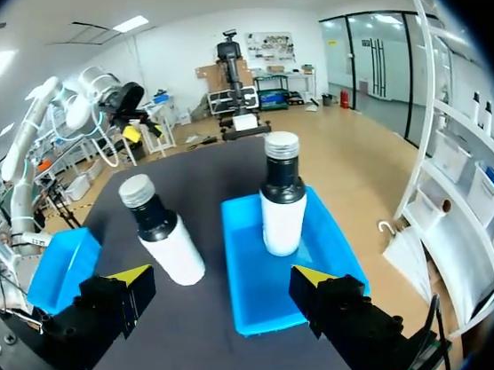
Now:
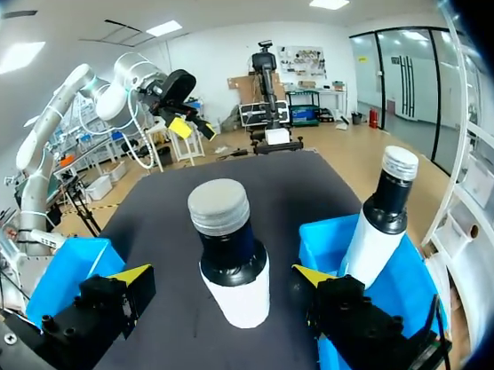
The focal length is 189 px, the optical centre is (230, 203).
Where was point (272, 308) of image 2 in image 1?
[208, 270]
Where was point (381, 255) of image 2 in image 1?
[285, 222]
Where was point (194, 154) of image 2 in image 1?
[165, 146]
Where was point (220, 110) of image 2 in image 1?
[190, 100]
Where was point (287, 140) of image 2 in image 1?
[255, 125]
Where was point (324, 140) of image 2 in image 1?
[294, 123]
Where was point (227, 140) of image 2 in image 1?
[197, 129]
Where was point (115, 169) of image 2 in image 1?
[92, 168]
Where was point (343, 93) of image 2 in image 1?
[312, 76]
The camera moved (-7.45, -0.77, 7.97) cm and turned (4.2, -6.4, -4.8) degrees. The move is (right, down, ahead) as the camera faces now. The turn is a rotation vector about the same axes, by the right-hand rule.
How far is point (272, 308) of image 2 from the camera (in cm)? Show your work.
Same point in image 1: (208, 270)
Lens distortion: too large to triangulate
Depth by eye: about 23.1 cm
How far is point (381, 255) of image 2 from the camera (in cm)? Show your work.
Same point in image 1: (285, 222)
Lens distortion: too large to triangulate
Depth by eye: about 15.9 cm
